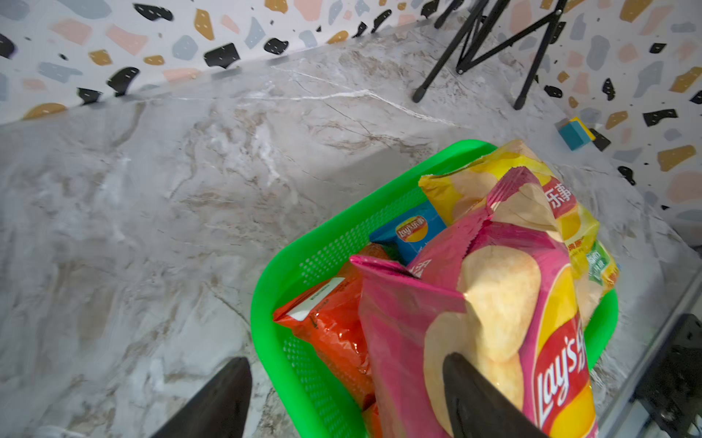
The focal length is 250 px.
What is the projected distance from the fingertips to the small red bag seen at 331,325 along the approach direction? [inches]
Around 3.8 inches forward.
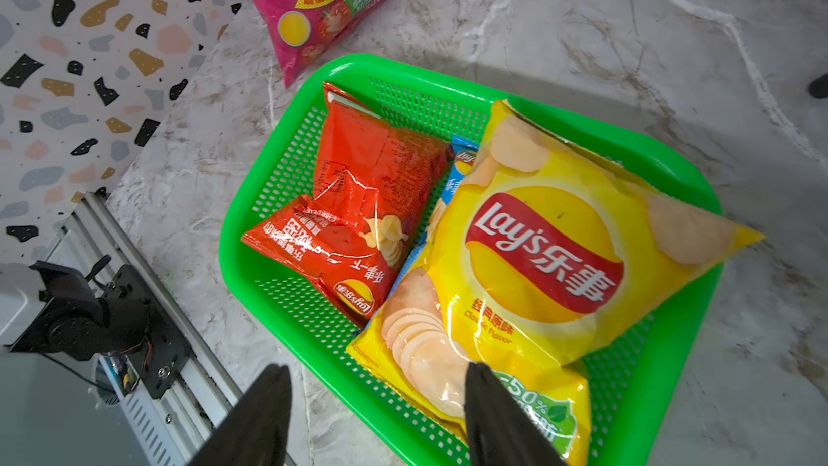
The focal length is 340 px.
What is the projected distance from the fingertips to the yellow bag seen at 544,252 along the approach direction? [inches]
Around 3.7 inches forward.
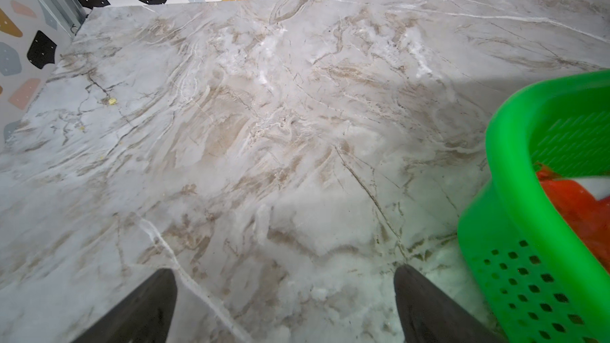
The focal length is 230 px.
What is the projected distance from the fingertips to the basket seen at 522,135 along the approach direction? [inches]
Around 1.5 inches forward.
